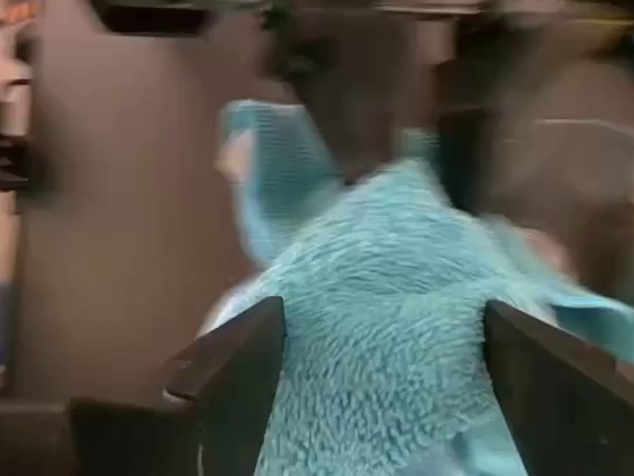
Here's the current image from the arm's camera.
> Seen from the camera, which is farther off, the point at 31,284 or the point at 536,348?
As for the point at 31,284 and the point at 536,348, the farther away is the point at 31,284.
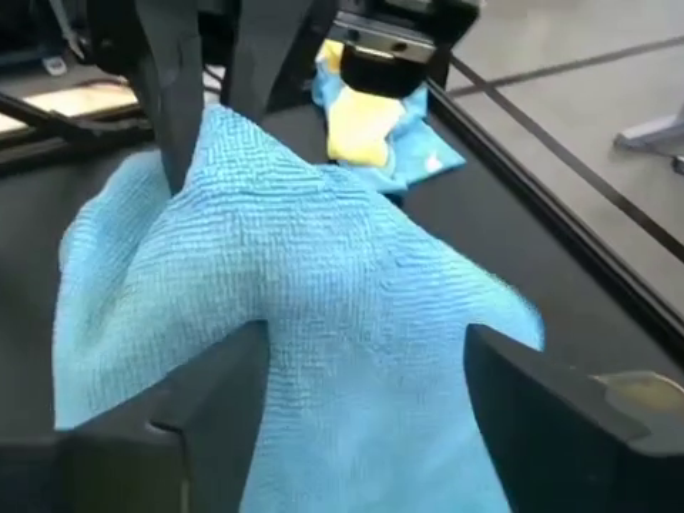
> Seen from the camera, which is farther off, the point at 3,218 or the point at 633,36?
As for the point at 3,218 and the point at 633,36, the farther away is the point at 633,36.
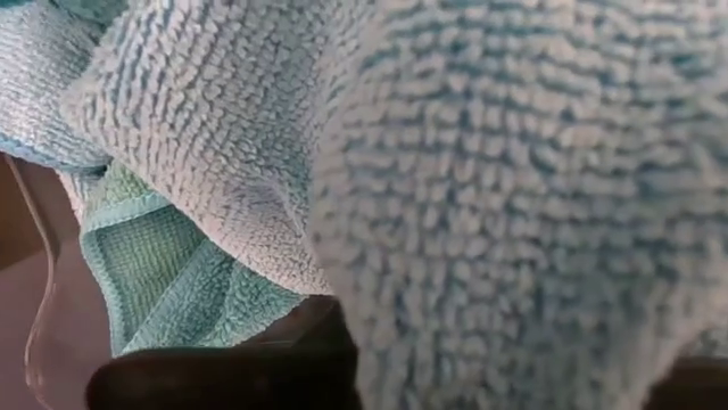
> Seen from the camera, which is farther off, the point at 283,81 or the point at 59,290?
As for the point at 283,81 and the point at 59,290, the farther away is the point at 59,290.
